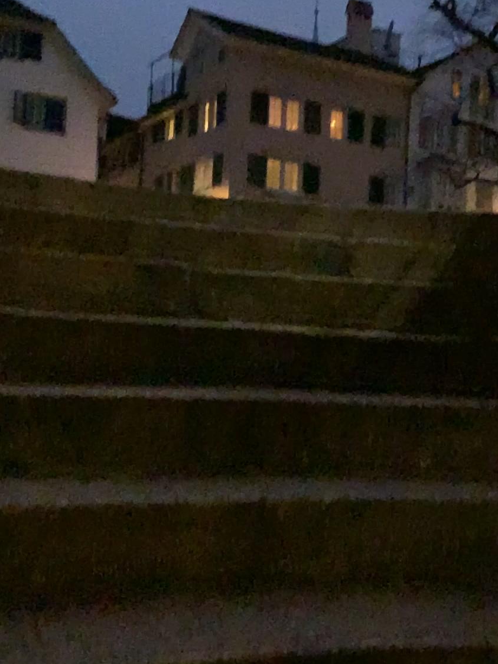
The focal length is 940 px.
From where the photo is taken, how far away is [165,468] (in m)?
2.00

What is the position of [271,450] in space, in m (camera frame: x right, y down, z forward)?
(0.05, 0.27, 2.13)

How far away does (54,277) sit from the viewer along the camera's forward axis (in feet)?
8.68

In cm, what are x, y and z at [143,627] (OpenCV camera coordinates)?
(-17, 49, 161)

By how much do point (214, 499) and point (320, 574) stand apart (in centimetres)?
25

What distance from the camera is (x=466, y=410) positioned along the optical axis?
2.34 meters

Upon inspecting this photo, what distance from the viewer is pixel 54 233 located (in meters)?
2.86

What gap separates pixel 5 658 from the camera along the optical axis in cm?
145

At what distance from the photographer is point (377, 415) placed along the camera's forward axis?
7.54 ft

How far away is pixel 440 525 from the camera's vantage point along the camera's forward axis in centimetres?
187

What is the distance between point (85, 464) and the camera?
77.2 inches

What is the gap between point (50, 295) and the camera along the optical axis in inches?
101

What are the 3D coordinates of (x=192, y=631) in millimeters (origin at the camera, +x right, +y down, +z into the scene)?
(-94, 499, 1603)
